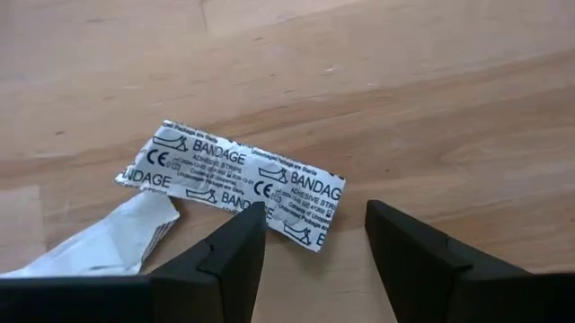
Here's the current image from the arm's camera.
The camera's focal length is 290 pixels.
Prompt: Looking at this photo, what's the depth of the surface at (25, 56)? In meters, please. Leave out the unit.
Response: 0.124

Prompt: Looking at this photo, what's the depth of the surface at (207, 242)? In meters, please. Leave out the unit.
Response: 0.072

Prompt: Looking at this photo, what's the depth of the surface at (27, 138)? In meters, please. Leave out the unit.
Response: 0.123

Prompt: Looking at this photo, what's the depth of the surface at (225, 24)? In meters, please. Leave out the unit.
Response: 0.113

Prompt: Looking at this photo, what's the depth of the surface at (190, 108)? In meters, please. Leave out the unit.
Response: 0.114

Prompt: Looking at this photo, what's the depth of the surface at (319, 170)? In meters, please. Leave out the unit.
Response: 0.100

